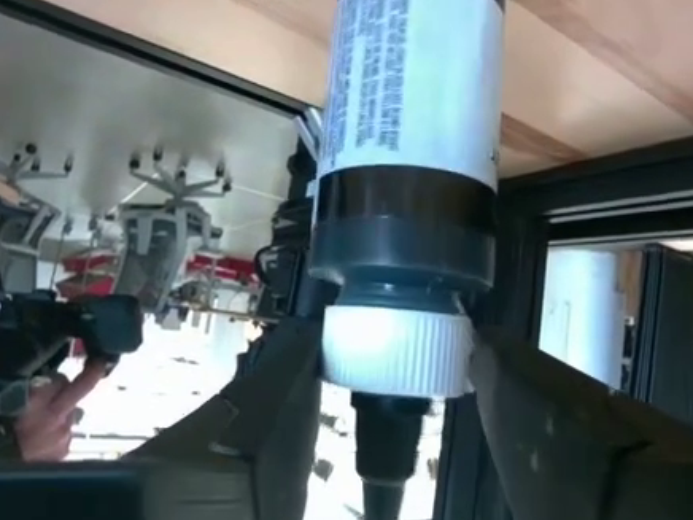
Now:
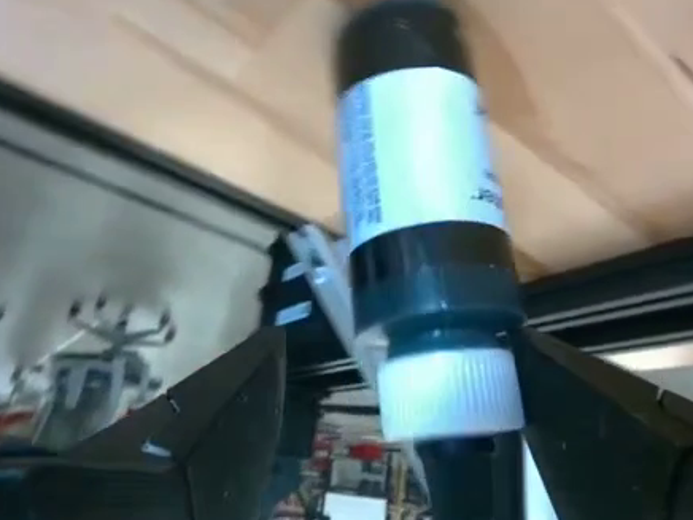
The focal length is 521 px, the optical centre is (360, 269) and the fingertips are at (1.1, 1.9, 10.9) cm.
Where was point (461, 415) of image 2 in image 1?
[403, 380]
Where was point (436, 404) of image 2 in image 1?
[379, 367]
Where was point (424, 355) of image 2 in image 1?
[370, 310]
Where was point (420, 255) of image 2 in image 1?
[381, 200]
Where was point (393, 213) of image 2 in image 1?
[363, 147]
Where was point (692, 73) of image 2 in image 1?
out of view
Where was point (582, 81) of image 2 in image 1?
out of view
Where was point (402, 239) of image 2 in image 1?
[367, 179]
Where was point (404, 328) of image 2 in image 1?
[356, 274]
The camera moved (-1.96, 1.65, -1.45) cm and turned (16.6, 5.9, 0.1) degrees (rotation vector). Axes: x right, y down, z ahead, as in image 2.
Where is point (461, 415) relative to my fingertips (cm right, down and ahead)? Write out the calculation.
Match in image 1: (403, 380)
Lens distortion: small
With the camera's turn undone = (403, 380) rotated by (-16.6, -5.9, -0.1) degrees = (351, 553)
Shift in y = 553 - 415 = 138 px
Pixels from centre = 553 - 269 = 284 px
Depth = (focal length × move down - pixels from centre × move ahead) / shift = (521 × 1.65 - 284 × (-1.45)) / 138 = (859.65 - (-411.8)) / 138 = 1271.45 / 138 = 9.2 cm
Right of the camera = (x - centre x) × depth / focal length = (461 - 360) × 9.2 / 521 = 1.8 cm
Down from the camera = (y - centre y) × depth / focal length = (415 - 269) × 9.2 / 521 = 2.6 cm
From the fingertips = (right, down, depth) - fingertips = (1.8, 2.6, 9.2) - (1.1, 1.9, 10.9) = (0.7, 0.7, -1.7) cm
Between the fingers? yes
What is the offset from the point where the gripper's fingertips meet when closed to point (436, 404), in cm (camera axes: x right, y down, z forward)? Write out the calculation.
Match in image 1: (379, 367)
Lens distortion: small
With the camera's turn undone = (379, 367) rotated by (-16.6, -5.9, -0.1) degrees = (324, 538)
Shift in y = 538 - 404 = 134 px
Pixels from centre = 538 - 269 = 269 px
Depth = (focal length × move down - pixels from centre × move ahead) / shift = (521 × 1.65 - 269 × (-1.45)) / 134 = (859.65 - (-390.05)) / 134 = 1249.7 / 134 = 9.3 cm
Right of the camera = (x - centre x) × depth / focal length = (436 - 360) × 9.3 / 521 = 1.4 cm
Down from the camera = (y - centre y) × depth / focal length = (404 - 269) × 9.3 / 521 = 2.4 cm
From the fingertips = (right, down, depth) - fingertips = (1.4, 2.4, 9.3) - (1.1, 1.9, 10.9) = (0.3, 0.5, -1.6) cm
Between the fingers? yes
